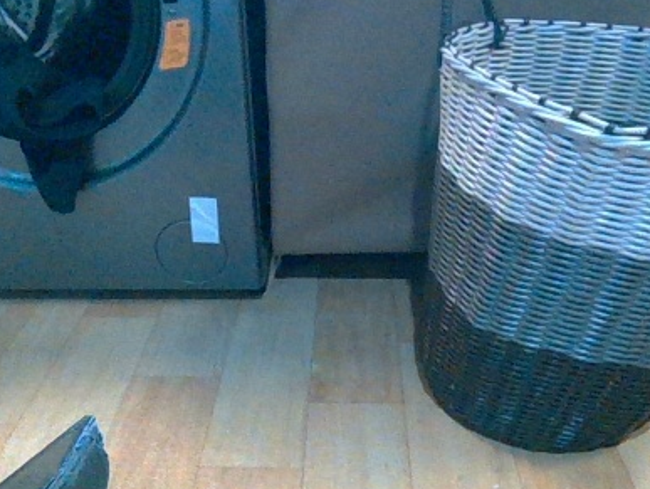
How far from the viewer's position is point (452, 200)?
770 millimetres

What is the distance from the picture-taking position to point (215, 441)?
0.84 metres

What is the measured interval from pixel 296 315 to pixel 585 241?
20.05 inches

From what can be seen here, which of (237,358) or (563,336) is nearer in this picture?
(563,336)

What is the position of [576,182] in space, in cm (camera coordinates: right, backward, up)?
(24.0, -64.6, 5.9)

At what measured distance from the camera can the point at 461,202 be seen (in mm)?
752

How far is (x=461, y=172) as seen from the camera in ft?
2.45

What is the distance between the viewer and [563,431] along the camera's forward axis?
77.6 centimetres

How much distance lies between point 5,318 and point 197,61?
1.739 ft

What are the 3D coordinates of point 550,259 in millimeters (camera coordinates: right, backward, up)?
(231, -692, -16)

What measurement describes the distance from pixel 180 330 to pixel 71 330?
17.4 cm

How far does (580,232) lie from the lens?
66.6 centimetres

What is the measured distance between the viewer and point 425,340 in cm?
88.3

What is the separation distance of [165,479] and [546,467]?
46.2 cm

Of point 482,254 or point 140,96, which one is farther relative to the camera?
point 140,96

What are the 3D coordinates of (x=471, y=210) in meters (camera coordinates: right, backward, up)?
(0.160, -0.741, 0.036)

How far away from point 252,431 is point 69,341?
0.35 metres

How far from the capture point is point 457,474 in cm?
79.4

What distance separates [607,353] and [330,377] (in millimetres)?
385

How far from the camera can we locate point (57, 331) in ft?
3.38

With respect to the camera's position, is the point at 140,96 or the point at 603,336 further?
the point at 140,96
